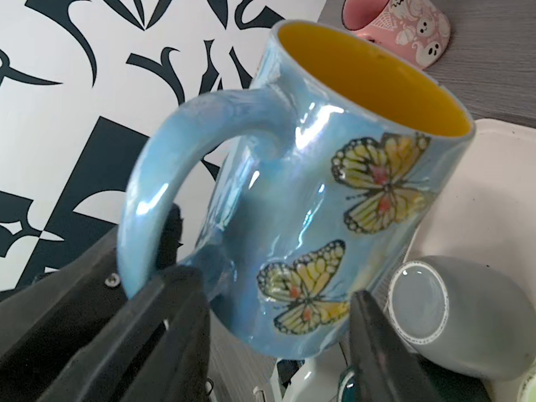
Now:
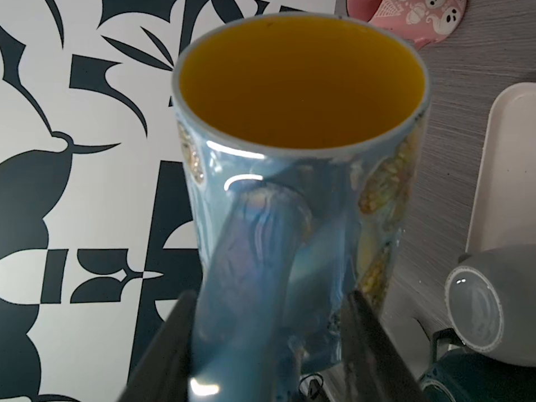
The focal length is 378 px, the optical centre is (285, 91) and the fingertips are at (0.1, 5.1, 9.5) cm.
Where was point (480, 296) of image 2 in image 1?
[430, 286]
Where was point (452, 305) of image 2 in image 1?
[395, 296]
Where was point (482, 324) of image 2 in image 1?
[427, 313]
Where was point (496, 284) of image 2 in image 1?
[445, 281]
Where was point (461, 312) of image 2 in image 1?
[407, 301]
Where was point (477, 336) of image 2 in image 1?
[418, 326]
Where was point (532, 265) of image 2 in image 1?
[475, 274]
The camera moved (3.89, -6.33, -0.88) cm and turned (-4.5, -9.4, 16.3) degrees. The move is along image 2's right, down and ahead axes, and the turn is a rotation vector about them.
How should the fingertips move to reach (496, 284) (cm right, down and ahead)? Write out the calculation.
In image 1: (445, 281)
Lens distortion: small
With the camera's turn undone = (445, 281) rotated by (4.5, 9.4, -16.3) degrees = (565, 198)
Parallax in y = 198 − 284 = -86 px
Pixels from centre = 198 − 91 = 107 px
Depth = (focal length × move down − pixels from centre × move ahead) / parallax = (378 × (-6.33) − 107 × (-0.88)) / (-86) = (-2392.74 − (-94.16)) / (-86) = -2298.58 / (-86) = 26.7 cm
Right of the camera ≈ 15.0 cm
Down from the camera ≈ 12.8 cm
Offset = (right, down, depth) − fingertips = (15.0, 12.8, 26.7) − (0.1, 5.1, 9.5) = (14.9, 7.7, 17.2) cm
Between the fingers? no
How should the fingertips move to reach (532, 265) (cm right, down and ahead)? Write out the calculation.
In image 1: (475, 274)
Lens distortion: small
With the camera's turn undone = (475, 274) rotated by (4.5, 9.4, -16.3) degrees = (598, 184)
Parallax in y = 184 − 265 = -81 px
Pixels from centre = 184 − 91 = 93 px
Depth = (focal length × move down − pixels from centre × move ahead) / parallax = (378 × (-6.33) − 93 × (-0.88)) / (-81) = (-2392.74 − (-81.84)) / (-81) = -2310.9 / (-81) = 28.5 cm
Right of the camera ≈ 18.7 cm
Down from the camera ≈ 12.3 cm
Offset = (right, down, depth) − fingertips = (18.7, 12.3, 28.5) − (0.1, 5.1, 9.5) = (18.6, 7.2, 19.0) cm
Between the fingers? no
